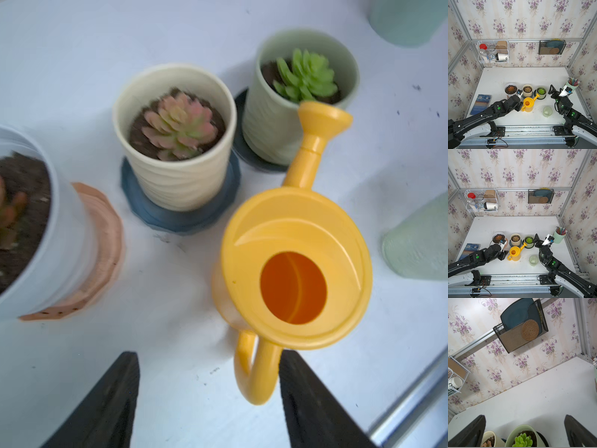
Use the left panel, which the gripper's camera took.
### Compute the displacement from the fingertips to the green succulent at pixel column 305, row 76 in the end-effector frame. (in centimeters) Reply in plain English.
Move the gripper 9.1 cm right, 9.5 cm up and 21.2 cm forward.

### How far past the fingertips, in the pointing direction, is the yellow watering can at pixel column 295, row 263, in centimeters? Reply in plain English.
7.2 cm from the fingertips.

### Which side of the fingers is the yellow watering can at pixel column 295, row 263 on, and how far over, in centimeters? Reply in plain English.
That's 5.5 cm right.

